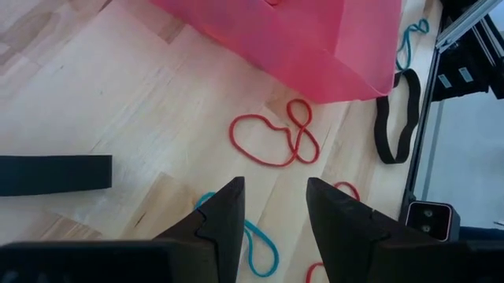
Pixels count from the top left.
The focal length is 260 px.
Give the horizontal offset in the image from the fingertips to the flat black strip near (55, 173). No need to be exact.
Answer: 11cm to the left.
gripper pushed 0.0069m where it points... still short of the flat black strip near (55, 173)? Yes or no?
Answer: Yes.
